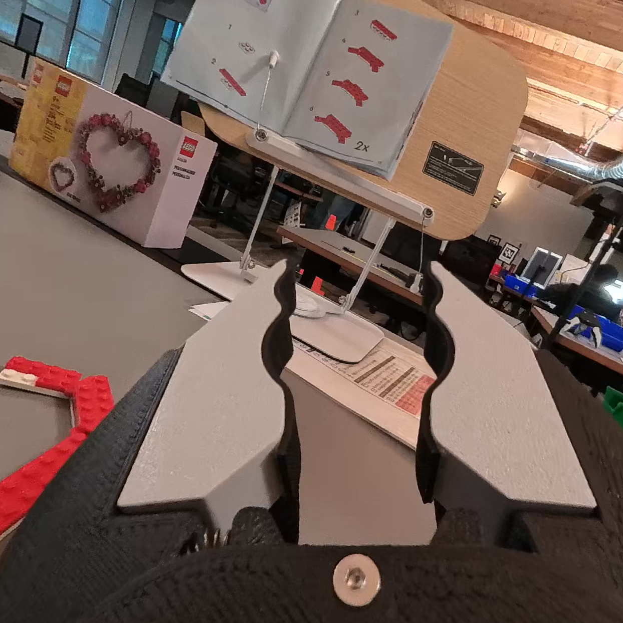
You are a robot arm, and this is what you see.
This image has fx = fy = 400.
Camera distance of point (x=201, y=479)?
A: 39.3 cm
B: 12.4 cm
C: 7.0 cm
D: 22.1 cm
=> C
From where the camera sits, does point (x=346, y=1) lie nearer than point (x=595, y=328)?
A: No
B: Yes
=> B
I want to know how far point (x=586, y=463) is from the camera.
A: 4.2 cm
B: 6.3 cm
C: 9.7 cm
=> B
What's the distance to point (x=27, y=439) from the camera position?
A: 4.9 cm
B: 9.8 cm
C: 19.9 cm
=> C
